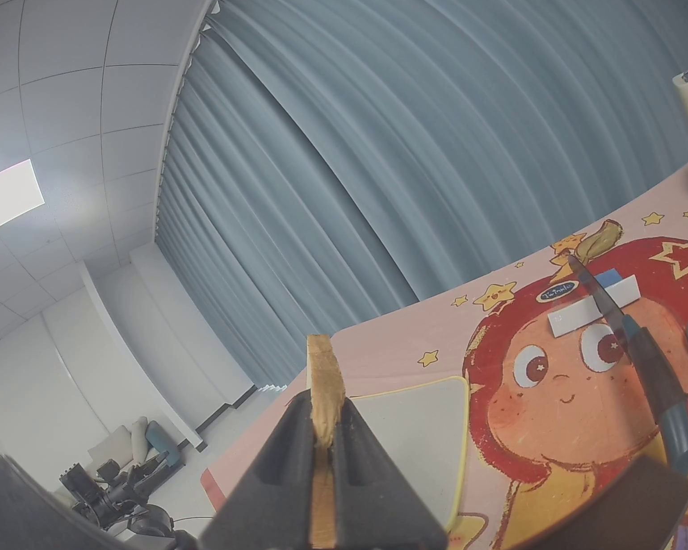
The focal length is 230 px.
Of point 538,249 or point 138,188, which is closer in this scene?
point 538,249

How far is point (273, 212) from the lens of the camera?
1.409 m

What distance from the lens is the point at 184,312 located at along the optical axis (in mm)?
2932

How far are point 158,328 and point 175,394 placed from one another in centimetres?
99.3

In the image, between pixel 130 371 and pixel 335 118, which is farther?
pixel 130 371

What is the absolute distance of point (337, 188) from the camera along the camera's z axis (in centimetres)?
109.1

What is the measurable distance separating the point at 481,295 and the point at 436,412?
0.837ft

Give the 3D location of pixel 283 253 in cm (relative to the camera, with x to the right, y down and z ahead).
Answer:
(-40.5, -14.2, 151.0)

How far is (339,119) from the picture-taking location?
94.4 centimetres

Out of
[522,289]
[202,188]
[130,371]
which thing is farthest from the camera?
[130,371]

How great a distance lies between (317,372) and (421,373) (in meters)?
0.293

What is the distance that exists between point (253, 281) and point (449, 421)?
1.875 meters

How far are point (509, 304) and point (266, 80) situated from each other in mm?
1404

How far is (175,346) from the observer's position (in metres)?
2.769

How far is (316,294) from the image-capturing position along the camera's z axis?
1.542m

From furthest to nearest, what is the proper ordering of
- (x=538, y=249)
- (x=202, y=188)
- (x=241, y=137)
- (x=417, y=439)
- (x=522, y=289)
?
(x=202, y=188) > (x=241, y=137) > (x=538, y=249) > (x=522, y=289) > (x=417, y=439)

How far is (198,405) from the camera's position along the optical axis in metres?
2.683

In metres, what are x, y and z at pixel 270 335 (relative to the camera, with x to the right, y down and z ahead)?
(-0.698, 0.583, 2.112)

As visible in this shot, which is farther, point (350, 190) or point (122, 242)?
point (122, 242)

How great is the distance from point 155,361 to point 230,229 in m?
2.512

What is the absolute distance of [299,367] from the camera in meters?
2.088

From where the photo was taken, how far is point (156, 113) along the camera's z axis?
4.478 feet

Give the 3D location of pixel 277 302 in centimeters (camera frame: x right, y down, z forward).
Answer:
(-52.8, 22.4, 179.9)
